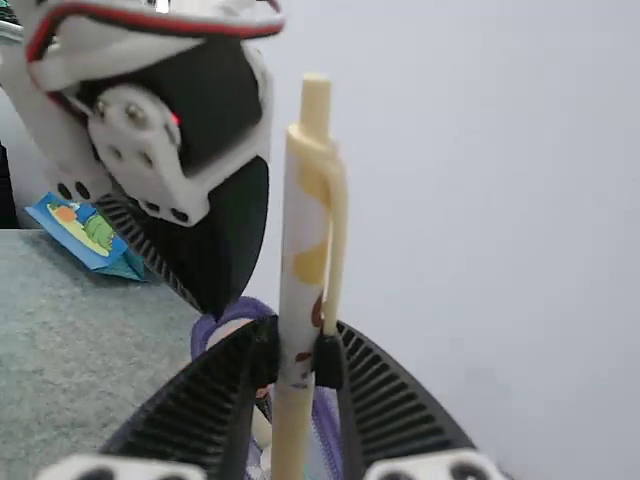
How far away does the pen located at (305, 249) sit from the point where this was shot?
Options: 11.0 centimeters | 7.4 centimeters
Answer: 11.0 centimeters
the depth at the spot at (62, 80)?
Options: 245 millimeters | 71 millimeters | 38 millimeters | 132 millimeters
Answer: 132 millimeters
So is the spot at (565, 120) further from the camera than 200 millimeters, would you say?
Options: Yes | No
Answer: Yes
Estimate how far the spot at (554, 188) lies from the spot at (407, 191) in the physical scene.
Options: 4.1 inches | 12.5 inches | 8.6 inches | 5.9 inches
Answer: 5.9 inches
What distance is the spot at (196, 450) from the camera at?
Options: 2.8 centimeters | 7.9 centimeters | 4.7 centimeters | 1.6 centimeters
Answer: 7.9 centimeters
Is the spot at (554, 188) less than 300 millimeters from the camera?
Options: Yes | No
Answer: No
